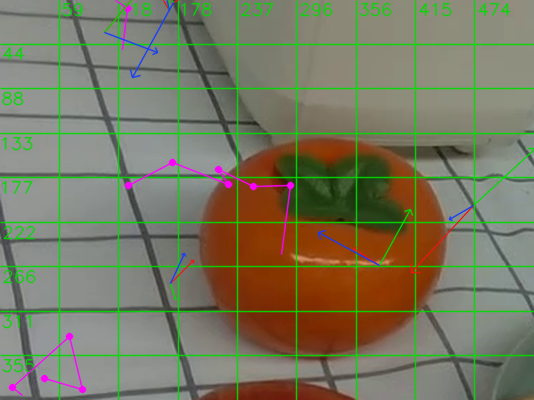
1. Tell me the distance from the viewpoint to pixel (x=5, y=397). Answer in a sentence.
In camera coordinates, pixel (x=5, y=397) has a depth of 408 millimetres.
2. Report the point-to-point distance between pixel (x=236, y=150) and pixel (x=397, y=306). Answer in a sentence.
Pixel (x=236, y=150) and pixel (x=397, y=306) are 145 millimetres apart.
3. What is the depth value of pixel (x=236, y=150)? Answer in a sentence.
Measured from the camera, pixel (x=236, y=150) is 545 millimetres away.
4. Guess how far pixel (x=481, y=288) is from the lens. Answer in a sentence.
Seen from the camera, pixel (x=481, y=288) lies at a depth of 494 millimetres.
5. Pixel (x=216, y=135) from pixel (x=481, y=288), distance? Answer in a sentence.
A string stretched from pixel (x=216, y=135) to pixel (x=481, y=288) would measure 134 millimetres.
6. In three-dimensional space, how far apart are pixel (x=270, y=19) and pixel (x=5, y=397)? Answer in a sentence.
The straight-line distance between pixel (x=270, y=19) and pixel (x=5, y=397) is 182 millimetres.
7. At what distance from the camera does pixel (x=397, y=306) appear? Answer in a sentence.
Measured from the camera, pixel (x=397, y=306) is 423 millimetres away.
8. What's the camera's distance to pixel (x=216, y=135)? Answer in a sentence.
Pixel (x=216, y=135) is at a depth of 549 millimetres.
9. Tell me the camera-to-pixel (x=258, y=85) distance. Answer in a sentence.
Looking through the camera, pixel (x=258, y=85) is about 517 millimetres away.
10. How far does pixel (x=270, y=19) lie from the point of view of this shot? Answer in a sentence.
Looking through the camera, pixel (x=270, y=19) is about 503 millimetres away.
